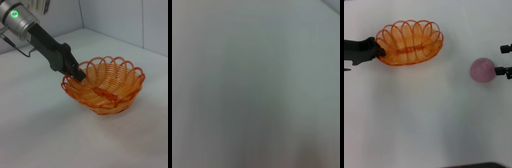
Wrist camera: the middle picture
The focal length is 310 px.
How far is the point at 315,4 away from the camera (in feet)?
1.202

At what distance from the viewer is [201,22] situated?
9.40 inches

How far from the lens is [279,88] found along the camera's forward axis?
277mm

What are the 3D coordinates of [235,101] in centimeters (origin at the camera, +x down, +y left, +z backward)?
(1.3, 1.5, -23.7)

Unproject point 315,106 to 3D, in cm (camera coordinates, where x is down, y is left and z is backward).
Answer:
(2.2, -5.9, -30.5)

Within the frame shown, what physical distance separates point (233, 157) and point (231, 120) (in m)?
0.027

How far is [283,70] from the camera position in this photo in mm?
289

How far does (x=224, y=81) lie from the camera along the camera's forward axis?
0.235 m

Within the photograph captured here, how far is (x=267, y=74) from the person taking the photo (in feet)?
0.890

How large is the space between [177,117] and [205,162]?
0.113ft

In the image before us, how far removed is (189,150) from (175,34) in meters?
0.081

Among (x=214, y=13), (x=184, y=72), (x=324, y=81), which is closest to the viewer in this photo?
(x=184, y=72)

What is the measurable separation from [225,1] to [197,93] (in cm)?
9.2

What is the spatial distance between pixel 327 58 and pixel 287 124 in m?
0.115

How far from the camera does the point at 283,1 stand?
1.060 ft

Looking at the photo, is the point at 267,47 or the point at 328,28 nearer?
the point at 267,47

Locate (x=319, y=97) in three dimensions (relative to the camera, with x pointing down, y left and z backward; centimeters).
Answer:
(1.4, -6.4, -31.4)

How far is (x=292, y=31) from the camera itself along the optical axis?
0.317 meters

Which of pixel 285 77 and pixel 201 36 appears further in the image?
pixel 285 77

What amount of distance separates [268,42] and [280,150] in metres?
0.098

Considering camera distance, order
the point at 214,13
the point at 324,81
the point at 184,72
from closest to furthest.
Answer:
the point at 184,72, the point at 214,13, the point at 324,81

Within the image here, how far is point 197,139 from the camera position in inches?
8.01

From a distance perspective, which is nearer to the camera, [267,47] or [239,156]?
[239,156]
